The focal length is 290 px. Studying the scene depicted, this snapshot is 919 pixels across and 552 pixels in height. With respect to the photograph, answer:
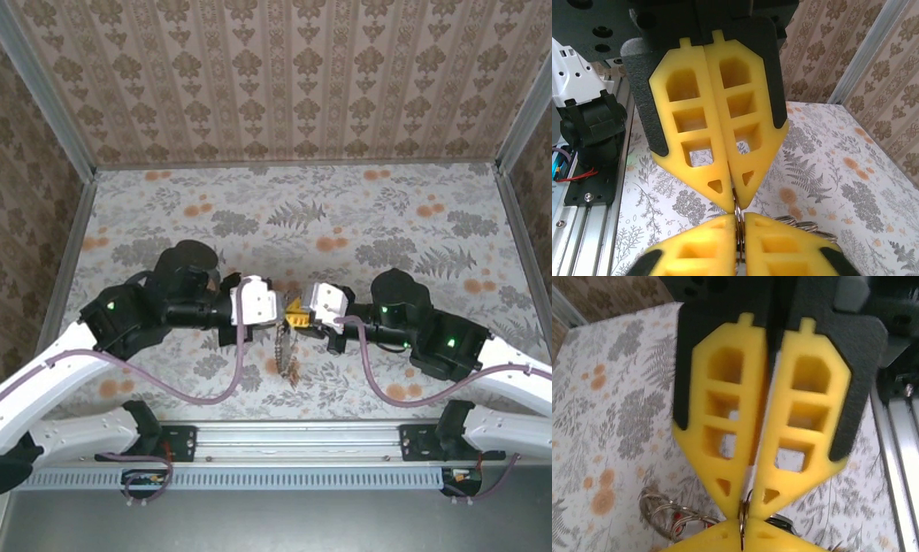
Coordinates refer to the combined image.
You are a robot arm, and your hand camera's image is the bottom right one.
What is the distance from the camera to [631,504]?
17.95 inches

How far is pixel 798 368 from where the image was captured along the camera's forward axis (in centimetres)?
8.6

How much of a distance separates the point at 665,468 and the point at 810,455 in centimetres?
41.6

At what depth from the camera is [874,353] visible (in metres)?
0.08

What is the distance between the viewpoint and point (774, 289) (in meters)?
0.09

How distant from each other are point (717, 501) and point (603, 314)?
89.8 centimetres

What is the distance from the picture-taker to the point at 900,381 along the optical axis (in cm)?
41.4

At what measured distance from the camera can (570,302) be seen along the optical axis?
2.665 feet

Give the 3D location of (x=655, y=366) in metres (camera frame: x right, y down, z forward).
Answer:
(-0.168, -0.100, 0.611)

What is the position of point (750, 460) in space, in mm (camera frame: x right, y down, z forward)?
(5, 15, 92)

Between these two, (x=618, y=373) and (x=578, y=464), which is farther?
(x=618, y=373)

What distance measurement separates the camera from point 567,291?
2.567ft

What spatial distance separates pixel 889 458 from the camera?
37.3 centimetres

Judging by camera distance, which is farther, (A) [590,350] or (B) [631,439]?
(A) [590,350]

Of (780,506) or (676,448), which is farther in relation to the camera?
(676,448)

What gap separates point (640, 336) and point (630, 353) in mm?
54

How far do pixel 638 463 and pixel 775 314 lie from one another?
0.46 meters

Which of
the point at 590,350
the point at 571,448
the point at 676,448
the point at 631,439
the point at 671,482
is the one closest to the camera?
the point at 671,482

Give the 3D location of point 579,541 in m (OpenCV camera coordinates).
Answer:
(-0.248, 0.202, 0.448)

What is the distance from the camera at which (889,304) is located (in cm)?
9.8

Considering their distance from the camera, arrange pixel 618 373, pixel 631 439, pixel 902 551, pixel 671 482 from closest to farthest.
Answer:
pixel 902 551
pixel 671 482
pixel 631 439
pixel 618 373
